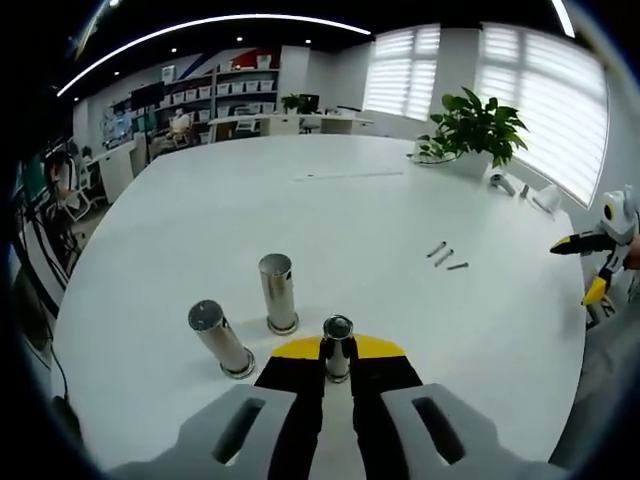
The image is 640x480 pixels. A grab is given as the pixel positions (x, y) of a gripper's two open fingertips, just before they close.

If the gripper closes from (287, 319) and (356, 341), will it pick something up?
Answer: No

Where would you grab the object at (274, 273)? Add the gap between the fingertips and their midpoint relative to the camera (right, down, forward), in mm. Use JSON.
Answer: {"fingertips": [[252, 300], [306, 294]], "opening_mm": 38, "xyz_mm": [-37, 36, 135]}

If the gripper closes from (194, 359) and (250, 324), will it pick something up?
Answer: Yes

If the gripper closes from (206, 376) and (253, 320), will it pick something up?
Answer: Yes

